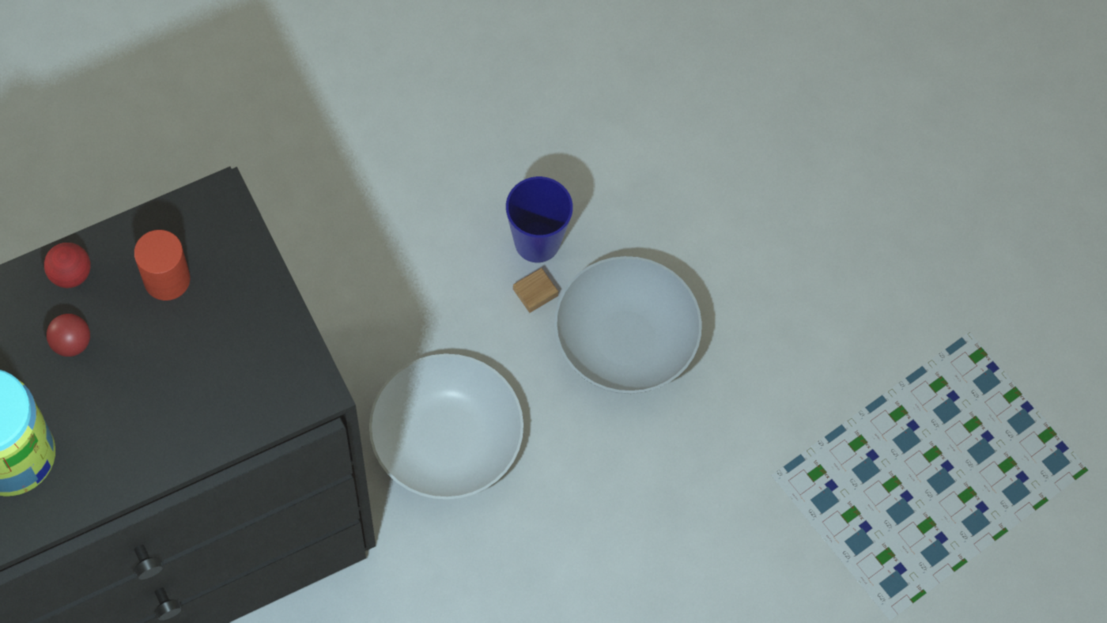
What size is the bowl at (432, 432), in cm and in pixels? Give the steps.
Physical span ~ 17.1 cm
Endpoints: (378, 460), (514, 392)
Apparent span = sqrt((514 - 378)**2 + (460 - 392)**2) = 152 px
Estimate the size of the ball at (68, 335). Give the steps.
Physical span ~ 3.9 cm
Endpoints: (68, 314), (68, 356)
Apparent span = 356 - 314 = 42 px
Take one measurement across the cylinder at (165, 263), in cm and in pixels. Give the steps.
Physical span ~ 4.3 cm
Endpoints: (140, 272), (184, 257)
Apparent span = sqrt((184 - 140)**2 + (272 - 257)**2) = 46 px
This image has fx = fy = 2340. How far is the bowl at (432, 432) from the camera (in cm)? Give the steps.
Depth = focal length * physical span / apparent span = 2340 * 17.1 / 152 = 263.2 cm
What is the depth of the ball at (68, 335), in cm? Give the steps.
Depth = focal length * physical span / apparent span = 2340 * 3.9 / 42 = 217.3 cm
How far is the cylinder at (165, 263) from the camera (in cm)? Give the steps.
Depth = focal length * physical span / apparent span = 2340 * 4.3 / 46 = 218.7 cm
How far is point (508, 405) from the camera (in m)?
2.640
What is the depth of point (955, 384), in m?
2.696
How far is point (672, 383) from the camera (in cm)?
268.6
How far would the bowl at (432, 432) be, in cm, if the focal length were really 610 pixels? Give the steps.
Depth = focal length * physical span / apparent span = 610 * 17.1 / 152 = 68.6 cm
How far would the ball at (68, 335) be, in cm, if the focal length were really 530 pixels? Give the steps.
Depth = focal length * physical span / apparent span = 530 * 3.9 / 42 = 49.2 cm
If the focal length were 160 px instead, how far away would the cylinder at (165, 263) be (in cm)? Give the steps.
Depth = focal length * physical span / apparent span = 160 * 4.3 / 46 = 15.0 cm
